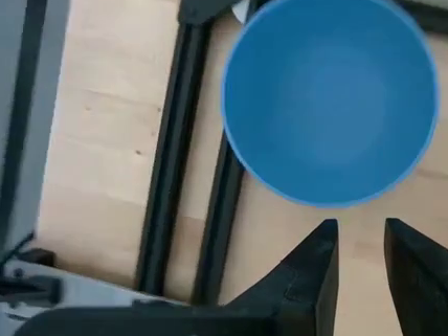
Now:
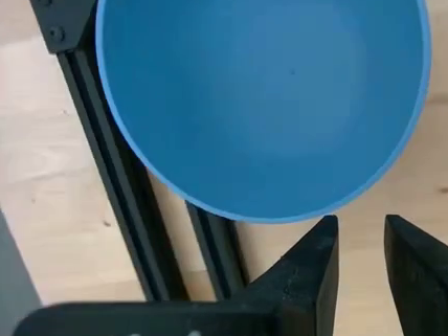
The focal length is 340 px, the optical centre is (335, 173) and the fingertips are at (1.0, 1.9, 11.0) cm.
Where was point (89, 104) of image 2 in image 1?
[181, 63]
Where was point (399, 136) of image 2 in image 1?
[399, 173]
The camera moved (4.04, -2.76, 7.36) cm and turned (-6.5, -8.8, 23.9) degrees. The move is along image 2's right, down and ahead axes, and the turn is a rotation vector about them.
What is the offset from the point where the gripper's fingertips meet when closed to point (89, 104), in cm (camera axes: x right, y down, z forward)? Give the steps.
Same point in image 1: (181, 63)
Lens distortion: small
Corrected for the turn = (181, 63) rotated by (6.5, 8.8, -23.9) degrees = (198, 89)
Parallax in x = 198 - 89 = 109 px
Pixels from centre = 198 - 335 = -137 px
Depth = (focal length · move right - pixels from centre · move ahead) / parallax = (340 · 4.04 - (-137) · 7.36) / 109 = (1373.6 - (-1008.32)) / 109 = 2381.92 / 109 = 21.9 cm
Right of the camera ≈ -16.1 cm
Down from the camera ≈ -4.5 cm
Offset = (right, down, depth) - fingertips = (-16.1, -4.5, 21.9) - (1.0, 1.9, 11.0) = (-17.1, -6.4, 10.9) cm
Between the fingers? no
